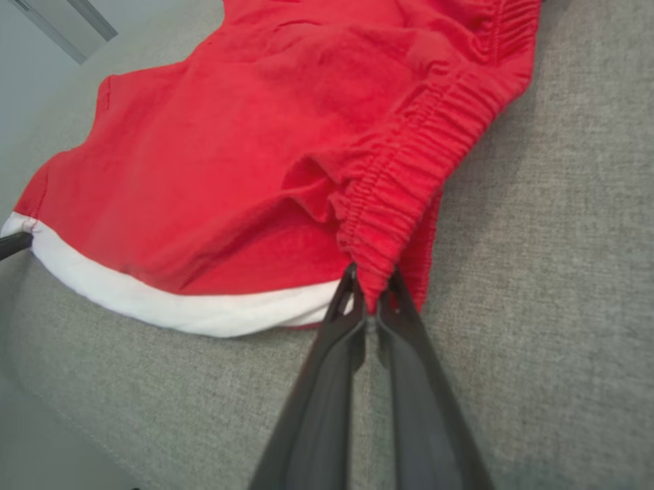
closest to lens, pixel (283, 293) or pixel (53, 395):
Pixel (283, 293)
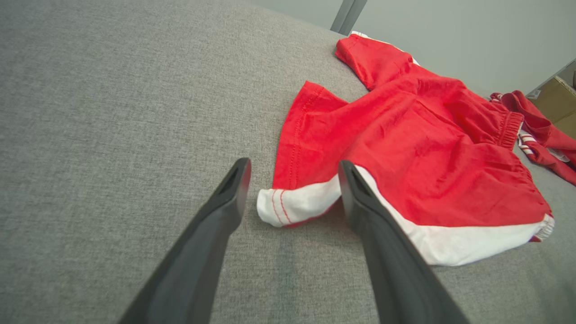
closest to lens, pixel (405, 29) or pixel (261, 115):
Pixel (261, 115)
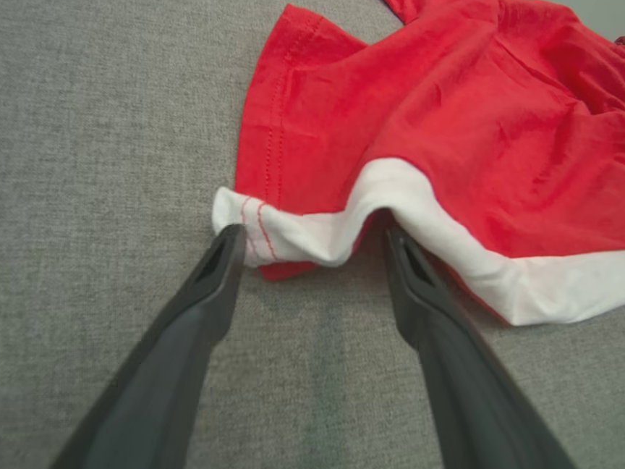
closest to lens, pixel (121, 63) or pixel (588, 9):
Pixel (121, 63)
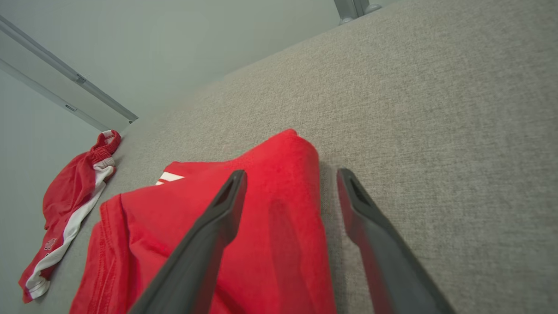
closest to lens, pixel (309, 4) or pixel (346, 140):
Pixel (346, 140)
